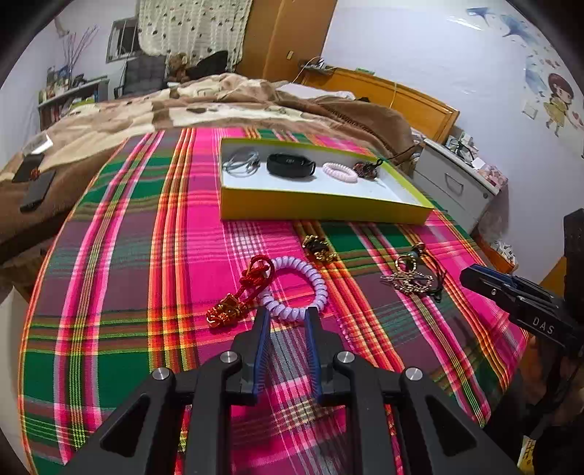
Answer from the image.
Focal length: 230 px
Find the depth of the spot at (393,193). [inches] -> 13.5 inches.
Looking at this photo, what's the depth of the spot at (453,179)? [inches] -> 28.8 inches.
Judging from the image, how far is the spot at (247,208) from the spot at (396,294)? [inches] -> 6.1 inches.
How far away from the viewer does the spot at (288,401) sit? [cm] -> 10.6 centimeters.
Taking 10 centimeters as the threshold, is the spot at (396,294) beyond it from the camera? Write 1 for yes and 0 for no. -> 1
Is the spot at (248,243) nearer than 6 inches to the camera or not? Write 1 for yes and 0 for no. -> 0
